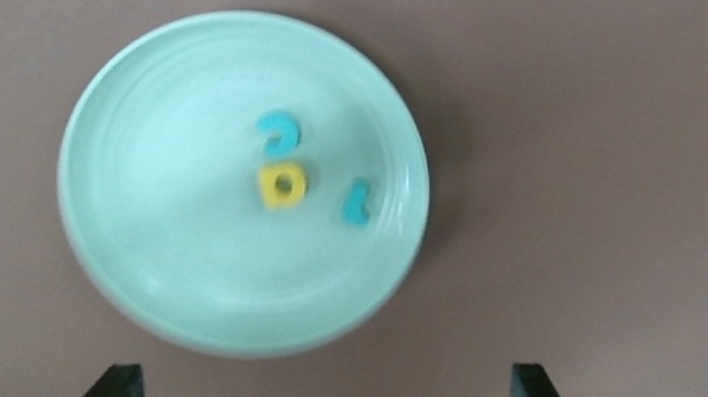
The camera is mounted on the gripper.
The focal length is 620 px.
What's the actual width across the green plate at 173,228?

~19.8 cm

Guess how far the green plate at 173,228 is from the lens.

~35.8 cm

